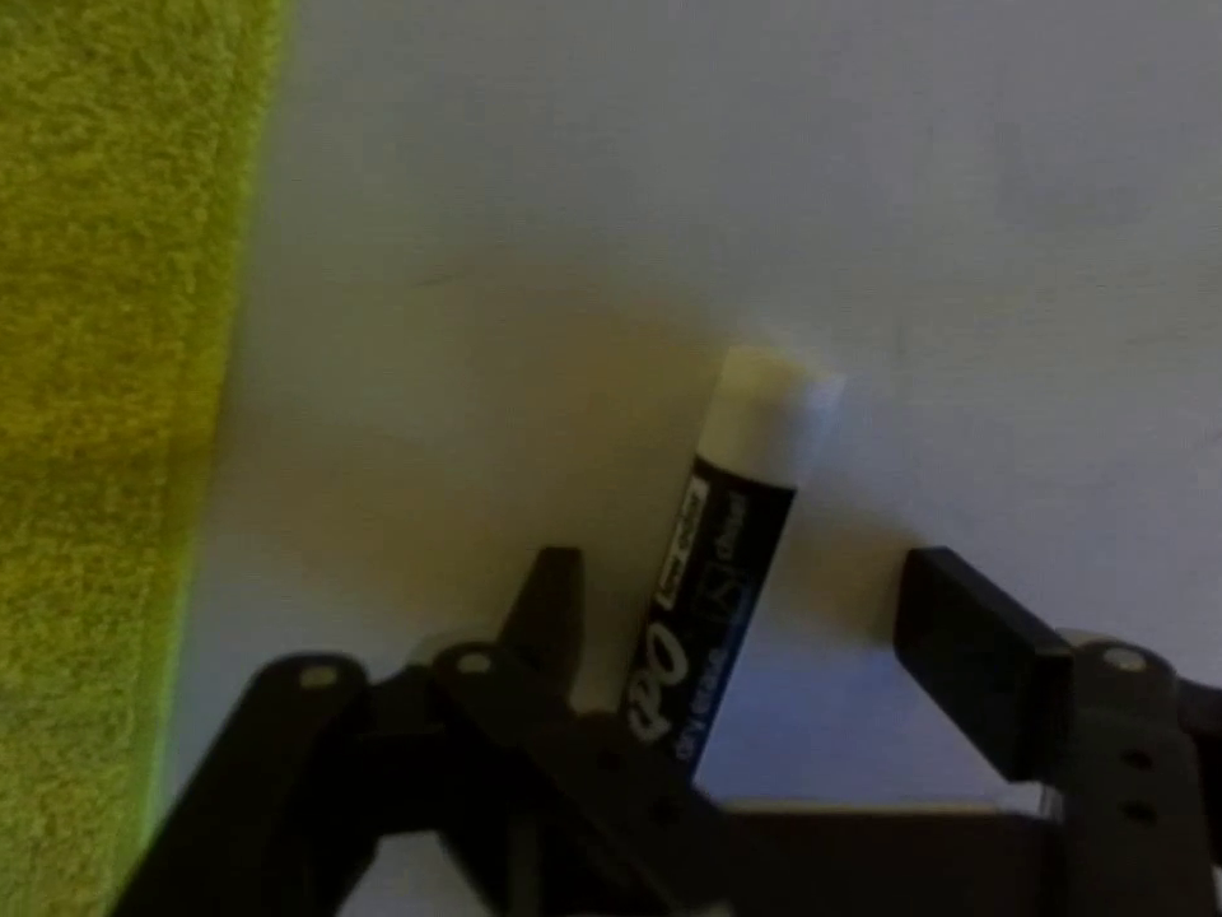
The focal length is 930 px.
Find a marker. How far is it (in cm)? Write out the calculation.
Location: (773, 403)
Endpoints: (669, 541), (767, 575)
Size in pixels = √((767 − 669)² + (575 − 541)²) = 104 px
Physical size ≈ 1.6 cm
Depth = focal length × physical size ÷ size in pixels = 930 × 1.6 ÷ 104 = 14.3 cm
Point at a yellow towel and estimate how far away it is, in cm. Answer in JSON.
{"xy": [3, 144], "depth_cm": 13.9}
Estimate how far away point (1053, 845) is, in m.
0.08
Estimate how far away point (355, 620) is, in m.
0.16
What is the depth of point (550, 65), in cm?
14.1
